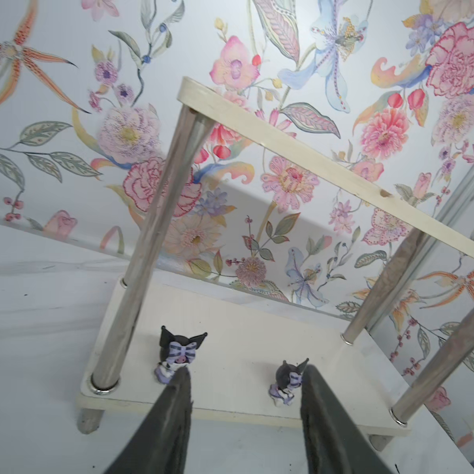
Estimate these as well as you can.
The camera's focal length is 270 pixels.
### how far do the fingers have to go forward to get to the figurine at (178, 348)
141 mm forward.

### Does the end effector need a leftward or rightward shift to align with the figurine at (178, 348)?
I'm going with left.

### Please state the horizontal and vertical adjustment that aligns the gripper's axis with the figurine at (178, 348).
It's 71 mm left and 145 mm down in the gripper's frame.

